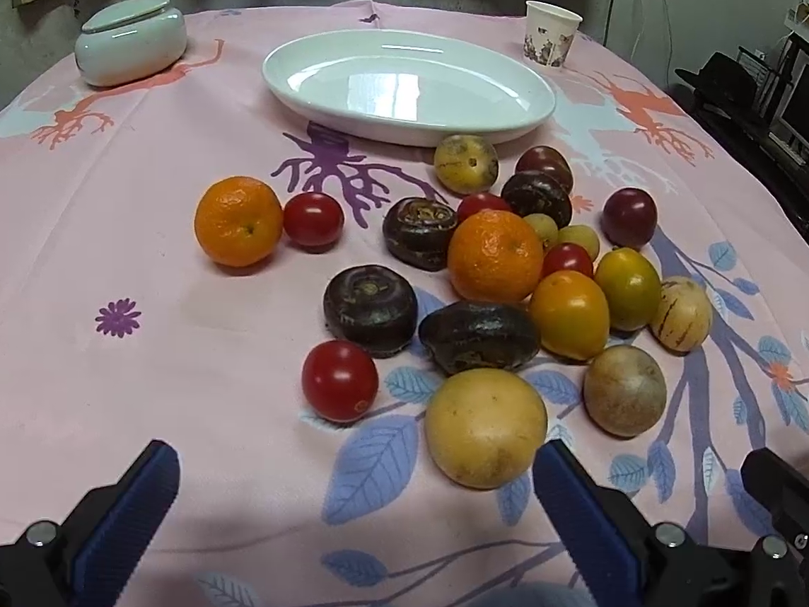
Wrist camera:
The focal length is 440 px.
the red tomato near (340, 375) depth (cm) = 15.7
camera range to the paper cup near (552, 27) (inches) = 15.3
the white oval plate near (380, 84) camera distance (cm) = 36.0
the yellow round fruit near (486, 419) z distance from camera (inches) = 5.5
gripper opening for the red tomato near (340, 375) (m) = 0.029
